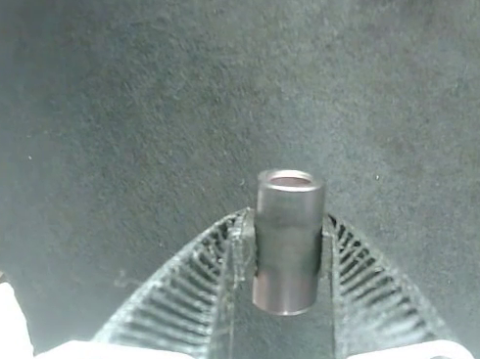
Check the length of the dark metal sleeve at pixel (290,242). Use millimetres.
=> Estimated 41 millimetres.
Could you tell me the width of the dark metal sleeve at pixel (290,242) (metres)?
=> 0.018 metres, roughly.
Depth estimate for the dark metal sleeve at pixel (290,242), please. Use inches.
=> 4.7 inches.
